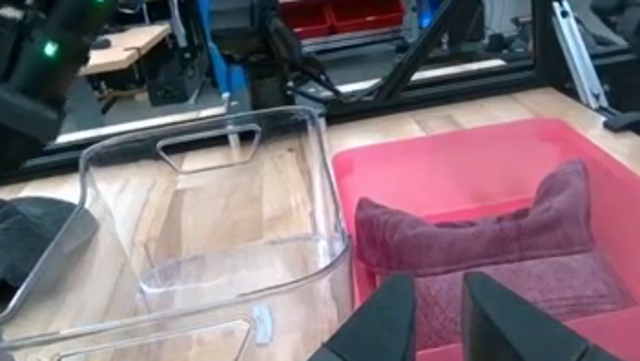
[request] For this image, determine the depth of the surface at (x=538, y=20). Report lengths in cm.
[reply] 75.0cm.
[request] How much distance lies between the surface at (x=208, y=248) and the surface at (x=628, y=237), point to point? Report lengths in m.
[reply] 0.331m.
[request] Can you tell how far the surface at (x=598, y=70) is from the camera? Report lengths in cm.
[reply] 74.4cm.
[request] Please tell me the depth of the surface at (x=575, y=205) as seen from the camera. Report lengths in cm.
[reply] 39.4cm.
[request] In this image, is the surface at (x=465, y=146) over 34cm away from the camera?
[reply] Yes.
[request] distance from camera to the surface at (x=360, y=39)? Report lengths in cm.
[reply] 357.5cm.
